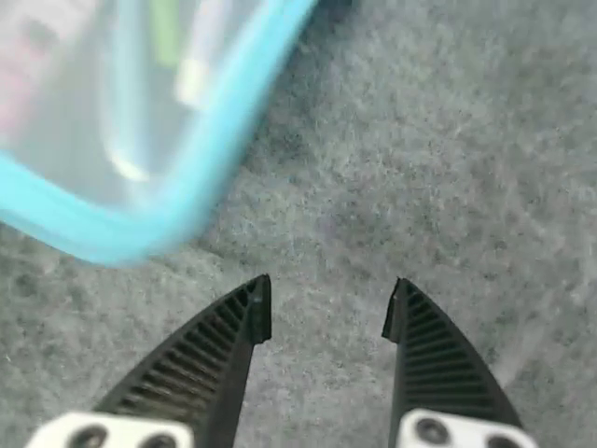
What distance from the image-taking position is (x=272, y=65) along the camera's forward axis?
0.179 m

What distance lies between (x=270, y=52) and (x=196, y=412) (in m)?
0.145

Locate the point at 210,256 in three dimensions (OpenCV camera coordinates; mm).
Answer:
(-36, 16, 184)

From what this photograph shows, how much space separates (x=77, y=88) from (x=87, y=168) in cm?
3.4

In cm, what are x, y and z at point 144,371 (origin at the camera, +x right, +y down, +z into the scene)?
(-3.1, 3.1, 8.8)

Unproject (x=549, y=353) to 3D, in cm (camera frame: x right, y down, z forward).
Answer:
(11.7, 6.1, 19.3)

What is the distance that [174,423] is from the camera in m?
0.074

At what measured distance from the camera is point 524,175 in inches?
7.37

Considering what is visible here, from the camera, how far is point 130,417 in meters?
0.076

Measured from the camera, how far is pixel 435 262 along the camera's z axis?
0.618 feet

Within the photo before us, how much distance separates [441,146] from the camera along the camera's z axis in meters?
0.185

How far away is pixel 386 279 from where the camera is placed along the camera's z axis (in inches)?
7.40

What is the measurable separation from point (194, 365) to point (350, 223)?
0.358 feet

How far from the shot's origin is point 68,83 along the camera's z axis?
0.180 meters

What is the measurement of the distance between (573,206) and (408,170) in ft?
0.250

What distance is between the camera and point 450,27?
182 millimetres

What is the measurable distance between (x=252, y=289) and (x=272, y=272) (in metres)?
0.062

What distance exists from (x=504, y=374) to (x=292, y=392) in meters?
0.096
